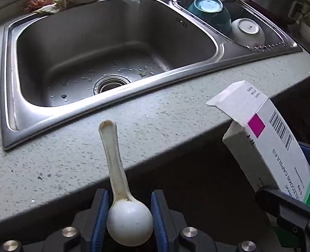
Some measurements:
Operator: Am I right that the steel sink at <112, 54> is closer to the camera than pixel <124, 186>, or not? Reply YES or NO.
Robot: NO
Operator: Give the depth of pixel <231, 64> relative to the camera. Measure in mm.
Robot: 317
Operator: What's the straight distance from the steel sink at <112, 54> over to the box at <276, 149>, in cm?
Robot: 56.8
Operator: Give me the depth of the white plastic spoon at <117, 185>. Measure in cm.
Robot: 11.2
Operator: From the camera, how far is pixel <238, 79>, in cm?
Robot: 30.0
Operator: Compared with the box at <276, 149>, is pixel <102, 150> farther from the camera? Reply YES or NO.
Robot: YES
